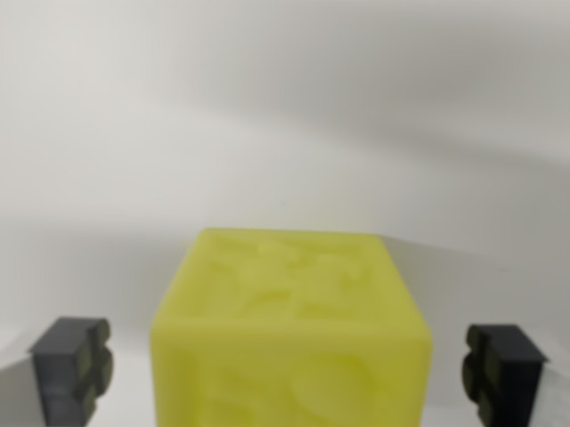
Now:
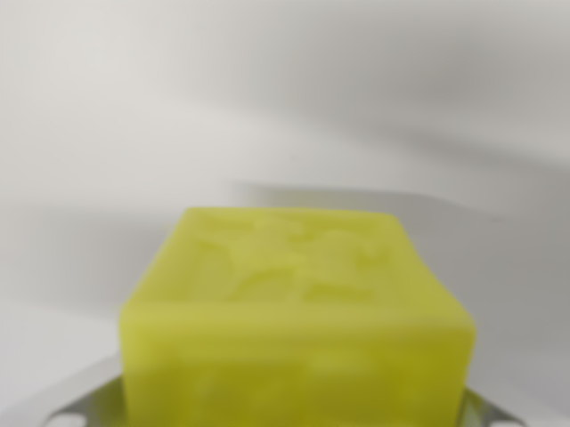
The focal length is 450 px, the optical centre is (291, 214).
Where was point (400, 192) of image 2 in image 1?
[399, 243]
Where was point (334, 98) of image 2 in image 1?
[327, 145]
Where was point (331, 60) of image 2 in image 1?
[324, 105]
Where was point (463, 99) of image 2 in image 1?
[467, 146]
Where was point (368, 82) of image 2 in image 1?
[364, 128]
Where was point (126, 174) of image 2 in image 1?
[102, 225]
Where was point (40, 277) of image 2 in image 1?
[13, 332]
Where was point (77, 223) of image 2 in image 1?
[51, 276]
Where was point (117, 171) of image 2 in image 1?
[93, 221]
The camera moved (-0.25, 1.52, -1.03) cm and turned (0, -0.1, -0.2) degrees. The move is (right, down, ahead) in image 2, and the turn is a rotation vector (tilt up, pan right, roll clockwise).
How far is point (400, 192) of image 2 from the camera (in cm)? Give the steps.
Same point in image 1: (399, 243)
Lens distortion: small
Corrected for the turn = (399, 243) rotated by (0, 0.1, 0.2) degrees = (400, 243)
Shift in y = 243 - 192 = 51 px
Pixels from centre = 243 - 214 = 29 px
Depth = (focal length * move down - pixels from centre * move ahead) / shift = (450 * 1.52 - 29 * (-1.03)) / 51 = (684 - (-29.87)) / 51 = 713.87 / 51 = 14.0 cm
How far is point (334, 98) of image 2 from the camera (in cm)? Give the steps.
Same point in image 1: (327, 145)
Lens distortion: small
Corrected for the turn = (327, 145) rotated by (0, 0.1, 0.2) degrees = (328, 145)
Shift in y = 145 - 98 = 47 px
Pixels from centre = 145 - 214 = -69 px
Depth = (focal length * move down - pixels from centre * move ahead) / shift = (450 * 1.52 - (-69) * (-1.03)) / 47 = (684 - 71.07) / 47 = 612.93 / 47 = 13.0 cm
